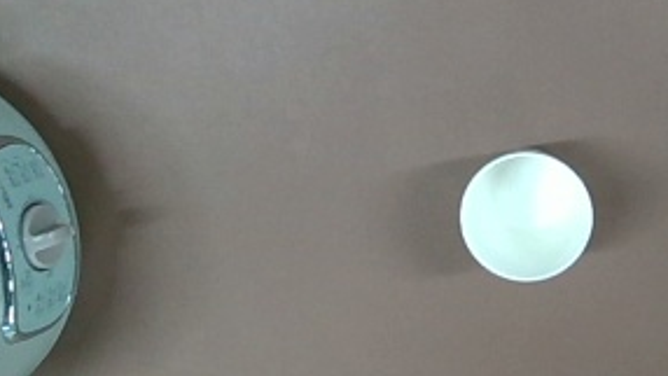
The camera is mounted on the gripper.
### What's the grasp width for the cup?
roughly 7.6 centimetres

